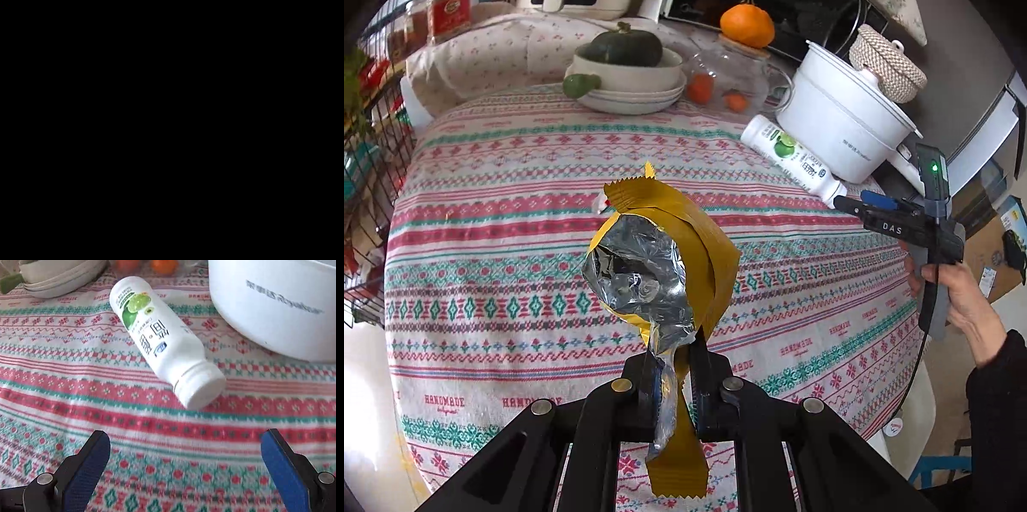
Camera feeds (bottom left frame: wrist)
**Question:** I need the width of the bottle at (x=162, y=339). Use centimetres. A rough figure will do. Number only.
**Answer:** 4

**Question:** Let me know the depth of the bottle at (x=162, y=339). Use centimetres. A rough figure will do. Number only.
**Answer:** 17

